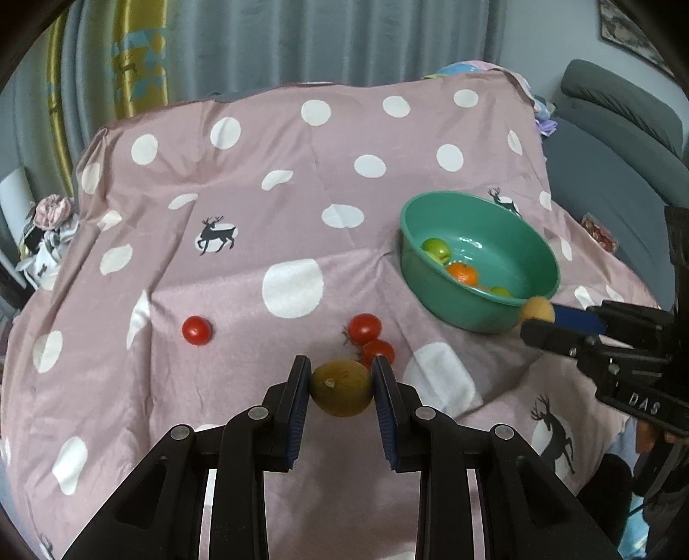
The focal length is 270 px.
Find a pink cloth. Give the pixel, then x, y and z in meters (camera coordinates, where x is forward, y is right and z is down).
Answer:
(258, 224), at (0.383, -0.129, -0.107)

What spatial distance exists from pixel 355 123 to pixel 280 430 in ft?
2.028

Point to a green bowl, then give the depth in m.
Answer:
(533, 241), 0.287 m

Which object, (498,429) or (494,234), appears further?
(494,234)

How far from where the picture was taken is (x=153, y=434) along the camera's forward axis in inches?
6.33

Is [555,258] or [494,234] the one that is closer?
[555,258]

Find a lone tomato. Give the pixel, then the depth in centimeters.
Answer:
(197,330), 22.9 centimeters

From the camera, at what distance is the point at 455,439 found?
0.063 meters

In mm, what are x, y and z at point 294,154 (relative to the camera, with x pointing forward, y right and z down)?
(501, -100, -294)

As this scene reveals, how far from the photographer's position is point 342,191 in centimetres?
46.2

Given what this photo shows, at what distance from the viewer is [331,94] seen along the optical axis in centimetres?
49.1

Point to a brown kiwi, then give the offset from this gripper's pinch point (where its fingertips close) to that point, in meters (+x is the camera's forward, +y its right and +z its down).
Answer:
[342,387], offset (-0.026, 0.000, 0.004)

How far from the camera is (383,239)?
37.2 cm

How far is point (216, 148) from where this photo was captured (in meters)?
0.448

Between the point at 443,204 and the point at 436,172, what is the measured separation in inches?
10.37

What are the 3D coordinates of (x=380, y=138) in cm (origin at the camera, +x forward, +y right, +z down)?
(52.8, 8.6, -35.3)

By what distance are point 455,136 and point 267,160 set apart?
0.446 metres

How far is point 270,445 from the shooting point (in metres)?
0.068

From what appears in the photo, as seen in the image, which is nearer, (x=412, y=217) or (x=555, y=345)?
(x=555, y=345)

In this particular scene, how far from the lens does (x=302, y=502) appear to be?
0.489 ft

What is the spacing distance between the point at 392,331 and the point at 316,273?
0.104 meters
